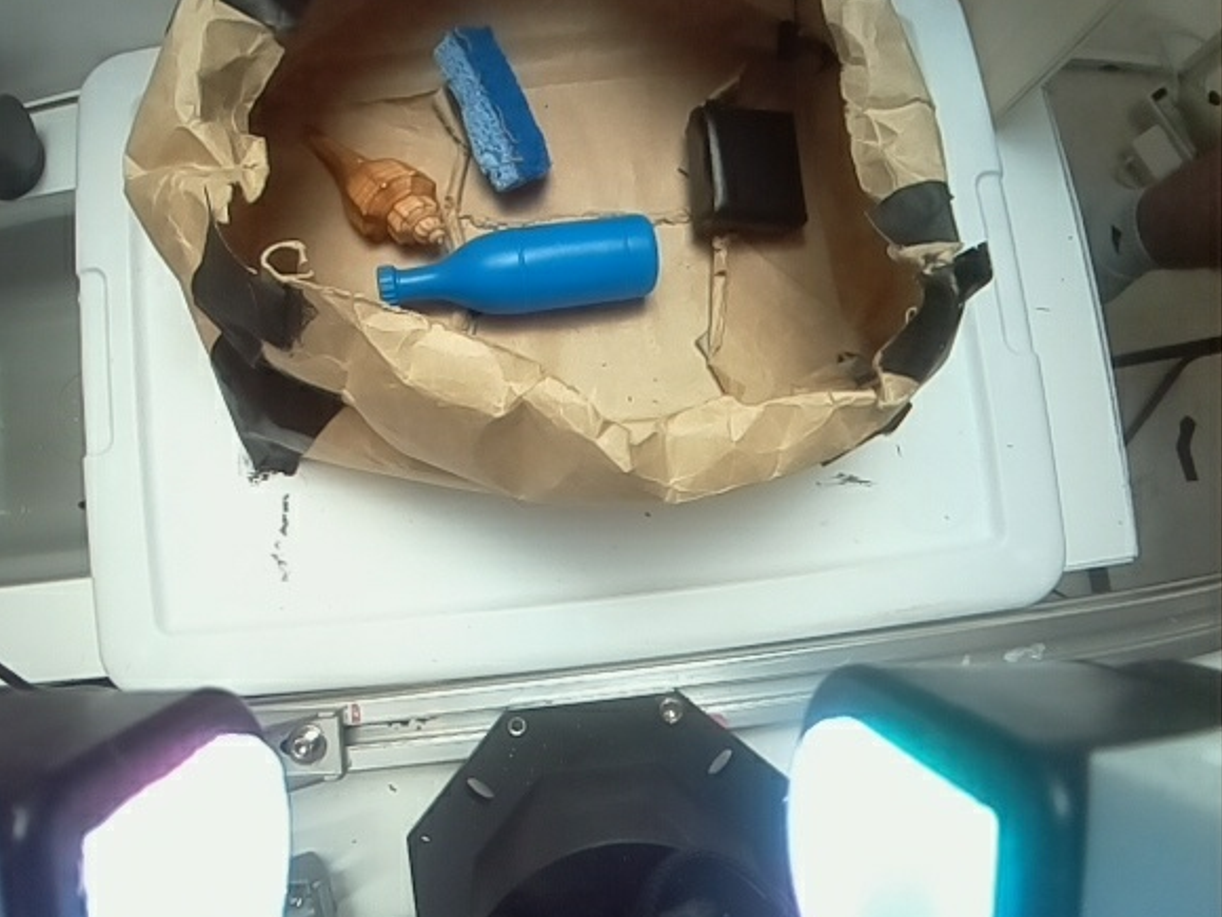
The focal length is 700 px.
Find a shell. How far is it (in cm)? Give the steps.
Location: (384, 192)
Edges: (362, 235), (386, 158)
Apparent span = √((386 − 362)² + (235 − 158)²) = 81 px
Physical span ≈ 3.2 cm
Distance from the camera = focal length × physical span / apparent span = 700 × 3.2 / 81 = 27.7 cm
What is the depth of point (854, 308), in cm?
27.7
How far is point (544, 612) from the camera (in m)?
0.29
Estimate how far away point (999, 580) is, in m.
0.29
